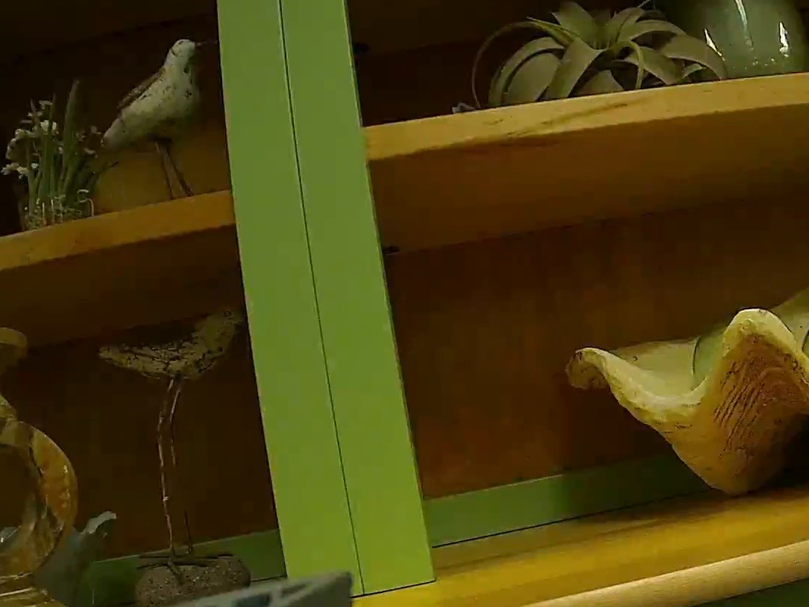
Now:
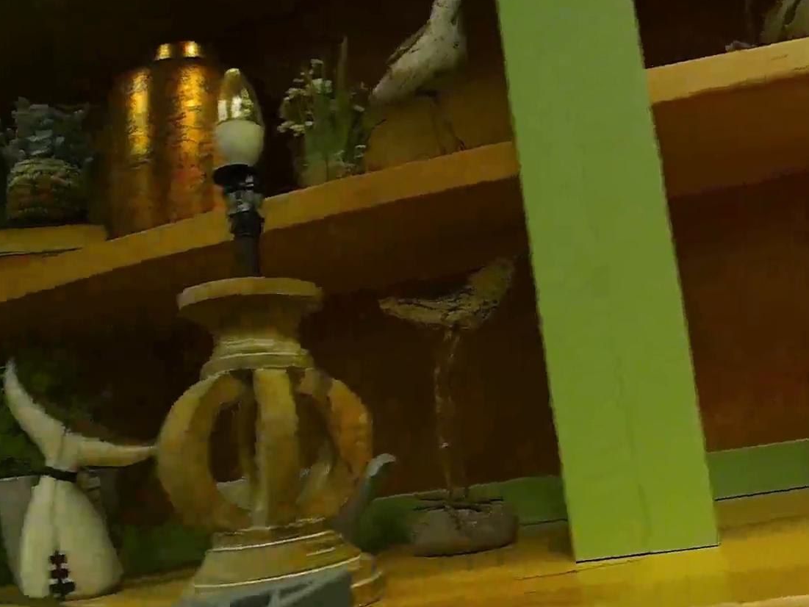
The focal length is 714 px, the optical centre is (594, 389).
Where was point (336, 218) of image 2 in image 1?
[49, 263]
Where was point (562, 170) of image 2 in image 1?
[278, 220]
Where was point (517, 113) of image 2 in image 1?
[235, 165]
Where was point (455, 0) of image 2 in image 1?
[189, 49]
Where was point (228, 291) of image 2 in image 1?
out of view
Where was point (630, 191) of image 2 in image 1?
[345, 241]
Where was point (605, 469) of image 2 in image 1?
[321, 513]
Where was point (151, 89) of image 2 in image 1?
out of view
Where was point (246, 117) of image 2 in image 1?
out of view
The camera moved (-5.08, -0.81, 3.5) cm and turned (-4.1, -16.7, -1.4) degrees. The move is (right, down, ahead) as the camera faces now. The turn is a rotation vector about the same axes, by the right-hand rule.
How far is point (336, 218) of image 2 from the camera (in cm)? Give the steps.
Same point in image 1: (49, 263)
Lens distortion: too large to triangulate
Depth by eye ≈ 57.8 cm
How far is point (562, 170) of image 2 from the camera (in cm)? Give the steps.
Same point in image 1: (278, 220)
Lens distortion: too large to triangulate
Depth by eye ≈ 51.5 cm
